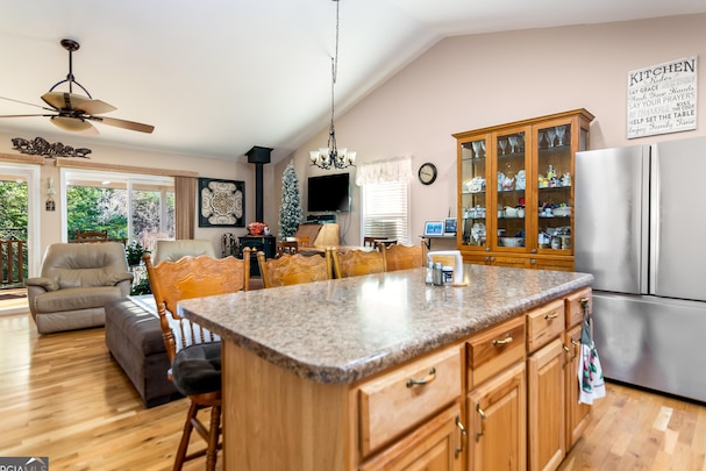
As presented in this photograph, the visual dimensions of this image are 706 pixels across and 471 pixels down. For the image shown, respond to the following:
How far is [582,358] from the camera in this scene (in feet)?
6.20

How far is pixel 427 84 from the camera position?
4.79 m

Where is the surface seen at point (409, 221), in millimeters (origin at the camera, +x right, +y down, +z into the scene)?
(757, -187, 4978)

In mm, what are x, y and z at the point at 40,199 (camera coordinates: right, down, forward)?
(-4461, -514, 5205)

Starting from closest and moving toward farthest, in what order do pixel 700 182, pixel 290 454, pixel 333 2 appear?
pixel 290 454
pixel 700 182
pixel 333 2

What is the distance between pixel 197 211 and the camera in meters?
6.58

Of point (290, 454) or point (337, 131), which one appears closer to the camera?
point (290, 454)

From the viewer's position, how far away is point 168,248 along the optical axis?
5.08 m

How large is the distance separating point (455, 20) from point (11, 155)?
589 cm

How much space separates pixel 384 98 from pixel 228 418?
497 cm

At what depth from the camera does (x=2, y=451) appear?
6.44ft

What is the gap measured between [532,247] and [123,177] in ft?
19.8

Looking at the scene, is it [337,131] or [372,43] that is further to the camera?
[337,131]

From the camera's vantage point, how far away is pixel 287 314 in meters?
1.22

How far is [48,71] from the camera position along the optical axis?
385 cm

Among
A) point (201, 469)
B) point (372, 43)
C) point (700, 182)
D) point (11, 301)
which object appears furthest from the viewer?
point (11, 301)

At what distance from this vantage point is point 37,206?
520 centimetres

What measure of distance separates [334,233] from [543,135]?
124 inches

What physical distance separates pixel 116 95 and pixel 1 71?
3.35 ft

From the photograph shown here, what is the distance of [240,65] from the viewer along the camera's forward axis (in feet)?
14.3

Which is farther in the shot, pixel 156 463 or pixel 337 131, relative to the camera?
pixel 337 131

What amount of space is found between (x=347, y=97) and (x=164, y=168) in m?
3.32

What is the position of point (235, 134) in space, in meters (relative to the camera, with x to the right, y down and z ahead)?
(-1.94, -1.67, 6.07)
